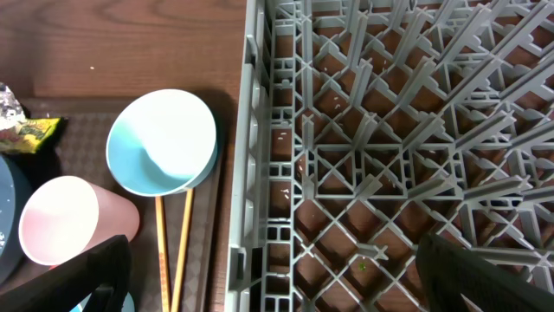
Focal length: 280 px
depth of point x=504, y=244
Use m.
0.265 meters from the camera.

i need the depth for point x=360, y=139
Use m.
About 0.275 meters from the camera.

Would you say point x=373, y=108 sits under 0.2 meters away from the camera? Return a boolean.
false

